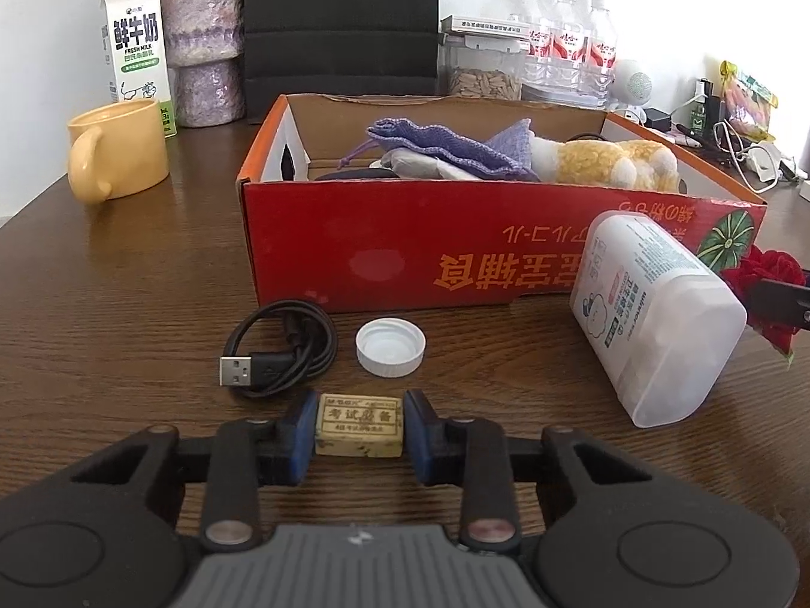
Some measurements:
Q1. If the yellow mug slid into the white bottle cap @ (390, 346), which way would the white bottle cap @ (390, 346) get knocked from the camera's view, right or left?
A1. right

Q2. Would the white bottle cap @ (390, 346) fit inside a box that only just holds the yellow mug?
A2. yes

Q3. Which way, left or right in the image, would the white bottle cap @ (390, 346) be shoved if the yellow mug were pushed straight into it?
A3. right

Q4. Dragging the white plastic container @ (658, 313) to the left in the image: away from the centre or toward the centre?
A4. toward the centre

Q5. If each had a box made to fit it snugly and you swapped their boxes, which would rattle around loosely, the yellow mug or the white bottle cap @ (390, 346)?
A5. the white bottle cap

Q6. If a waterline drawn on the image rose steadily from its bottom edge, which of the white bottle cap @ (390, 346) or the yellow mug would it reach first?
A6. the white bottle cap

